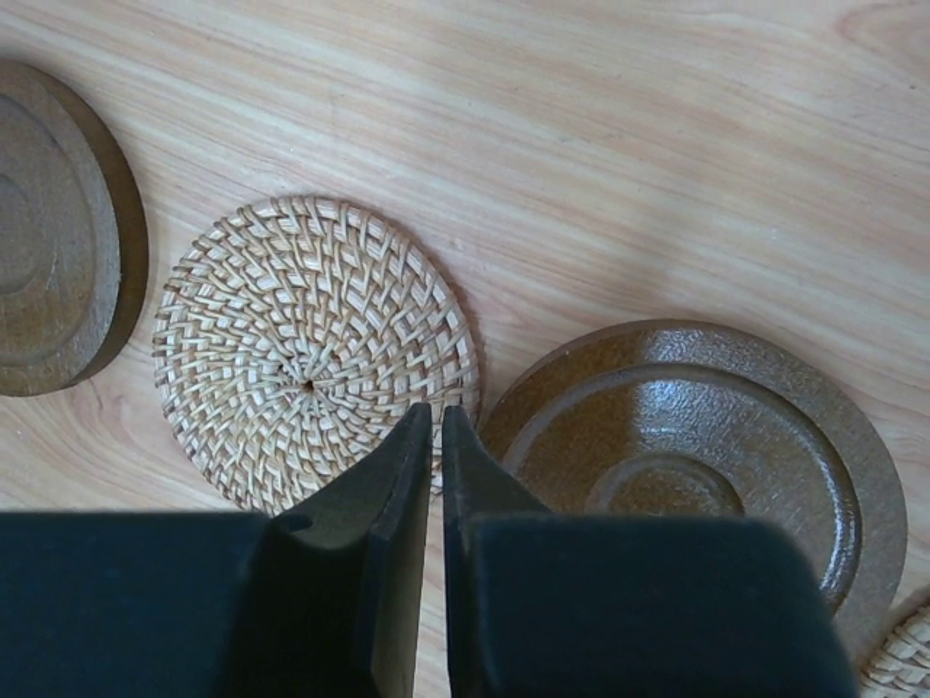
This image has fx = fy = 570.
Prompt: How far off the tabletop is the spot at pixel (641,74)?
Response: About 0 mm

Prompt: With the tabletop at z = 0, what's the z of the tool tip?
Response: About 16 mm

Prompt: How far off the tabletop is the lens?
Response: About 151 mm

